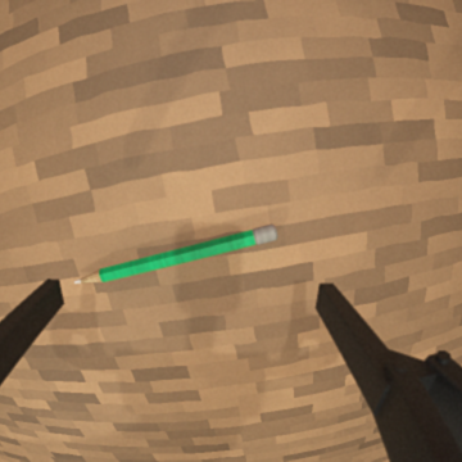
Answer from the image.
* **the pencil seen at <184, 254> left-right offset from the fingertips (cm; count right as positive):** -0.3
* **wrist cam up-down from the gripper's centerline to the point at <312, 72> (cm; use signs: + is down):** -9.2
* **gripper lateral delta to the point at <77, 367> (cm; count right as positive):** -7.8
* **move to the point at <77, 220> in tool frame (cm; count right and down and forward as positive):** -5.8, -2.1, +3.7
